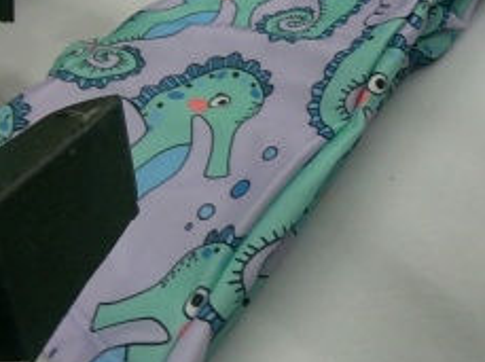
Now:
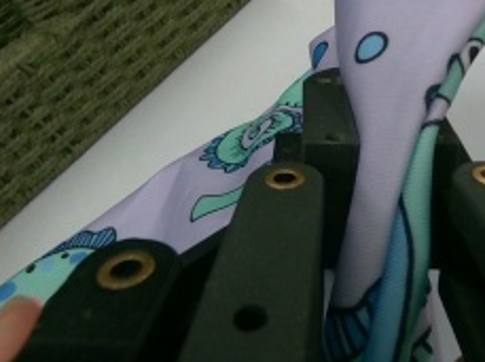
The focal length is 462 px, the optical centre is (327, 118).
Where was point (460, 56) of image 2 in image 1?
moved
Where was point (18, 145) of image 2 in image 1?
out of view
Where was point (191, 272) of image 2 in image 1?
on the gripper
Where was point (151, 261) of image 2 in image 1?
on the gripper
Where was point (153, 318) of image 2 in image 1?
on the gripper
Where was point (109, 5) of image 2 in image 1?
out of view
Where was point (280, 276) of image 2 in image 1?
on the gripper
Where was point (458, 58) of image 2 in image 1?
moved
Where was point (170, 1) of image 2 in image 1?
out of view
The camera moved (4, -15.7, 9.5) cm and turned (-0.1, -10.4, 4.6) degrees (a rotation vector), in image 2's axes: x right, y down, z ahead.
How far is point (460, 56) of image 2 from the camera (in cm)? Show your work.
Same point in image 1: it moved, so can't triangulate
Depth by eye ≈ 9.0 cm
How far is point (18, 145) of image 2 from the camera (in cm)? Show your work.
Same point in image 1: out of view, so can't triangulate
Depth by eye ≈ 27.8 cm
